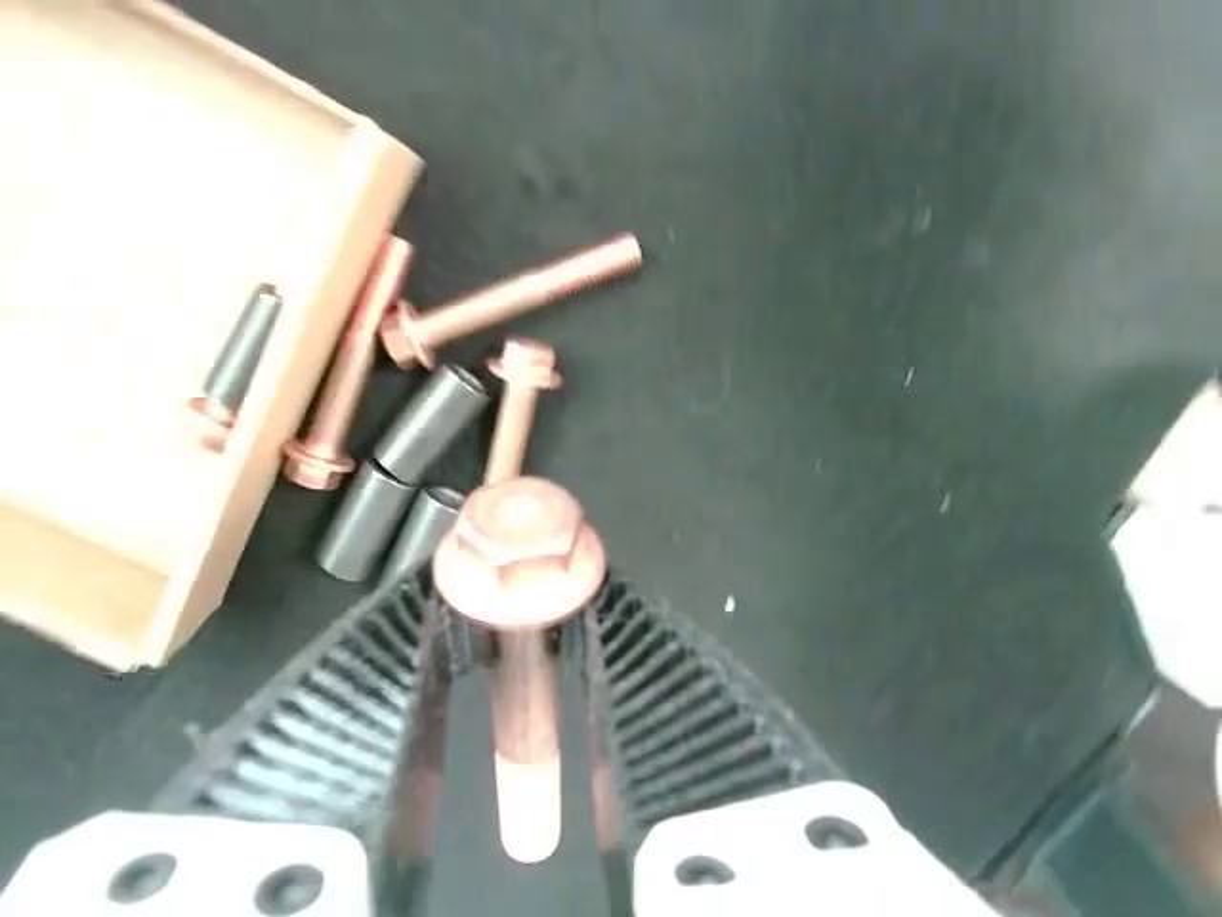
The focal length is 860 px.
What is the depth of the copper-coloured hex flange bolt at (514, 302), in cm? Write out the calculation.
Actual size ≈ 8.3 cm
Opposite edges: (385, 343), (640, 264)
Size in pixels = √((640 − 385)² + (343 − 264)²) = 267 px
Depth = focal length × actual size / size in pixels = 860 × 8.3 / 267 = 26.7 cm
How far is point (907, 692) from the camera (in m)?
0.26
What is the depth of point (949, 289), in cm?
25.2
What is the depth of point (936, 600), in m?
0.26
